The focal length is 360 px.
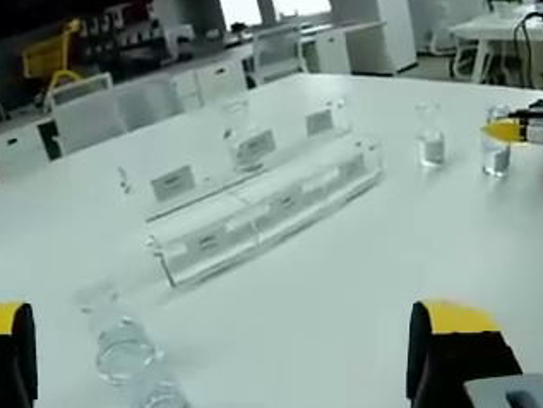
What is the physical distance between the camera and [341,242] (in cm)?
42.1

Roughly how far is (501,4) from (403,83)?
2055 mm

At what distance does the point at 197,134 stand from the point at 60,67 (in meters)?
1.941

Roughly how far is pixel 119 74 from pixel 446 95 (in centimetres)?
467.7

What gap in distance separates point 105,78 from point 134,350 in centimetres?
227.2

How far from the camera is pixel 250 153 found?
45.7cm

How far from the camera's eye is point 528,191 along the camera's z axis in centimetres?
39.9

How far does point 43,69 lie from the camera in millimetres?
2095

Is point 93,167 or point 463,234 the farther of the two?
point 93,167

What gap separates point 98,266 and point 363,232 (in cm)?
34.7

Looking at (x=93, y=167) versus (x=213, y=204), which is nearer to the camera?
(x=213, y=204)

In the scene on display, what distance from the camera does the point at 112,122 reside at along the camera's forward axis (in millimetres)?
1126

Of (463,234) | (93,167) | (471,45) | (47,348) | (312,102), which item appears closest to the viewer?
(47,348)

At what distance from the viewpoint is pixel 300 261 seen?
15.92 inches

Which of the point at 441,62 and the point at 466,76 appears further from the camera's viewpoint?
the point at 441,62

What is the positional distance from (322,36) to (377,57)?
1.429 meters

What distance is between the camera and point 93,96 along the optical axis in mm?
1065

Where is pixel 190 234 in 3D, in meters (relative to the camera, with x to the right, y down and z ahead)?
(-0.088, 0.035, 0.396)

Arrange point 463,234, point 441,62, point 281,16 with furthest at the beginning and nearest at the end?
1. point 281,16
2. point 441,62
3. point 463,234

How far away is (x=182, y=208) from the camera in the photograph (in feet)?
1.358

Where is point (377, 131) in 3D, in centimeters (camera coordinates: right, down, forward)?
(21.6, -13.8, 69.8)

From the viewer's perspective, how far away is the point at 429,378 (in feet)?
0.256

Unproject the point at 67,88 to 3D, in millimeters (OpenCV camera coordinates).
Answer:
(-1284, -695, 1941)
